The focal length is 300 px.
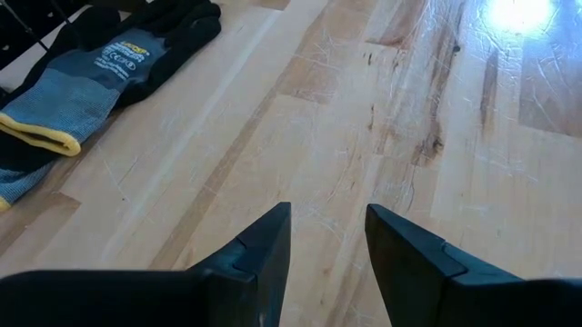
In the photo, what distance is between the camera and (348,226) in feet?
0.590

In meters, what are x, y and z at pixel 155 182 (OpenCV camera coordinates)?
(-0.099, 0.011, 0.209)

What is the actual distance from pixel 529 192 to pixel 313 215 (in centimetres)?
13.5

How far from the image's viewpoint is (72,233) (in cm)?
19.4

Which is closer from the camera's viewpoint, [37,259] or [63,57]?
[37,259]

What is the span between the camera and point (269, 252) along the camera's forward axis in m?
0.072

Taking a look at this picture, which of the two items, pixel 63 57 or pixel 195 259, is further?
pixel 63 57

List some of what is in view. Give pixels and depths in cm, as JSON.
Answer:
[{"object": "glove", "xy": [101, 67], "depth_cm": 24.7}]

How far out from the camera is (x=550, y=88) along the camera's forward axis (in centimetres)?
22.1

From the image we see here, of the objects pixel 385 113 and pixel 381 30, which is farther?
pixel 381 30

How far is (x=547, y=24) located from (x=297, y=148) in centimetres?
25.3

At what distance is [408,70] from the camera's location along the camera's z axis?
24.4 cm

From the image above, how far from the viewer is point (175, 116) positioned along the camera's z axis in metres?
0.240

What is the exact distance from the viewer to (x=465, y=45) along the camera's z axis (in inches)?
9.96

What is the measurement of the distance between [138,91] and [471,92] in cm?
27.0

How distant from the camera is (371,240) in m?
0.096

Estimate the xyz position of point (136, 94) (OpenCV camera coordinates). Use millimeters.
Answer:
(-133, -62, 248)

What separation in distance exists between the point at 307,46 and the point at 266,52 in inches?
1.50
